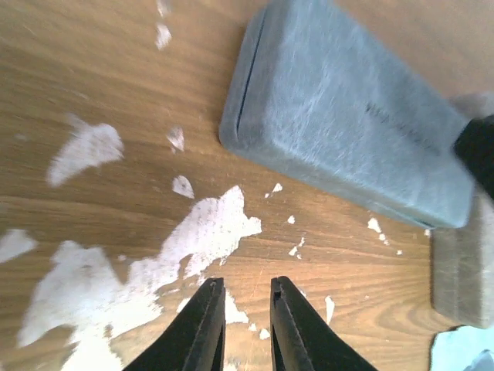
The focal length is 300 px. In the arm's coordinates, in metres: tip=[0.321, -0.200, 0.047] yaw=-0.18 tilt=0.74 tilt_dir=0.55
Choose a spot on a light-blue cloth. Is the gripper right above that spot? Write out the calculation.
Light-blue cloth: pixel (455, 349)
Spot straight below the gripper: (200, 274)
Offset right in the image ≈ 0.228 m
Offset up in the image ≈ -0.098 m
Image right, in the arm's axes = (cos(yaw), sin(yaw)) = (cos(-0.18), sin(-0.18)) = (0.984, -0.179)
Image up, in the arm's axes = (-sin(yaw), cos(yaw)) = (0.179, 0.984)
Move = offset right × image right + offset up × image up = 0.228 × (0.984, -0.179) + (-0.098) × (0.179, 0.984) = (0.207, -0.137) m
Target = tip + move = (0.321, -0.200) + (0.207, -0.137) = (0.528, -0.337) m
Length of the move = √(0.207² + (-0.137)²) = 0.248 m
Lined up (within 0.02 m)? 0.248 ≥ 0.02, so no
